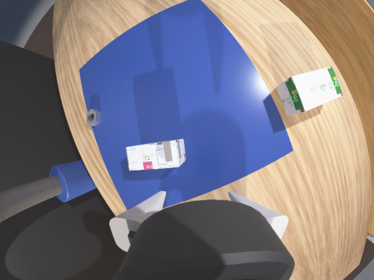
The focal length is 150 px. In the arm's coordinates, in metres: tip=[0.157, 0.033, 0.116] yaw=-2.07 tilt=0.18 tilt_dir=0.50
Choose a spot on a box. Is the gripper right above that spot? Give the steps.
Box: at (156, 155)
Spot straight below the gripper: (201, 177)
Offset right in the image ≈ -0.048 m
Offset up in the image ≈ 0.036 m
Image right, in the arm's axes = (cos(yaw), sin(yaw)) = (cos(-2.07), sin(-2.07)) = (-0.479, -0.878)
Image up, in the arm's axes = (-sin(yaw), cos(yaw)) = (0.878, -0.479)
Move = offset right * image right + offset up * image up = -0.048 * (-0.479, -0.878) + 0.036 * (0.878, -0.479) = (0.055, 0.025) m
Goal = tip + move = (0.157, 0.033) + (0.055, 0.025) = (0.212, 0.058) m
Distance to move = sqrt(0.055^2 + 0.025^2) = 0.060 m
Lined up (within 0.02 m)? 0.060 >= 0.02, so no
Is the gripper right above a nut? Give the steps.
Nut: at (91, 117)
Spot straight below the gripper: (201, 177)
Offset right in the image ≈ -0.195 m
Offset up in the image ≈ 0.088 m
Image right, in the arm's axes = (cos(yaw), sin(yaw)) = (cos(-2.07), sin(-2.07)) = (-0.479, -0.878)
Image up, in the arm's axes = (-sin(yaw), cos(yaw)) = (0.878, -0.479)
Move = offset right * image right + offset up * image up = -0.195 * (-0.479, -0.878) + 0.088 * (0.878, -0.479) = (0.171, 0.129) m
Goal = tip + move = (0.157, 0.033) + (0.171, 0.129) = (0.328, 0.162) m
Distance to move = sqrt(0.171^2 + 0.129^2) = 0.214 m
Lined up (within 0.02 m)? 0.214 >= 0.02, so no
